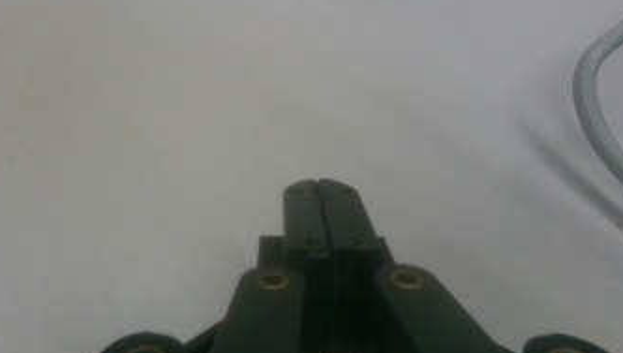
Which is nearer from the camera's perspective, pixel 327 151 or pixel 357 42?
pixel 327 151

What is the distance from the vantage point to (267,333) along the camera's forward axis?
0.059 metres

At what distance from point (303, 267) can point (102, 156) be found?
5.04 inches

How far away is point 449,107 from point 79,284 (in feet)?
0.551

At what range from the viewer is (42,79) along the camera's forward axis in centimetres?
18.8

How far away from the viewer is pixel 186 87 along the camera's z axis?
0.187 metres

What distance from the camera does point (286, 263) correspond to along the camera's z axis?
83 mm

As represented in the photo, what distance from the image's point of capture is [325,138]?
0.579 ft

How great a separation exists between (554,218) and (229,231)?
125 millimetres

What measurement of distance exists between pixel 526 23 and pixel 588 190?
0.292ft

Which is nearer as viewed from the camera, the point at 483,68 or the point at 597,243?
the point at 597,243

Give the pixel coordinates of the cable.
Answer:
(616, 149)

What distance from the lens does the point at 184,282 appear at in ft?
0.484

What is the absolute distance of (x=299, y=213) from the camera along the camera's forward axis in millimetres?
97

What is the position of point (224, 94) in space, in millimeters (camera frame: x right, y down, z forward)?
(-40, -37, 185)

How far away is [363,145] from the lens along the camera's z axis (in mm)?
175

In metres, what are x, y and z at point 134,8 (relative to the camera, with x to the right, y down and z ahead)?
(-0.093, -0.088, 0.209)

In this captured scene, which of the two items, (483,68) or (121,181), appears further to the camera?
(483,68)
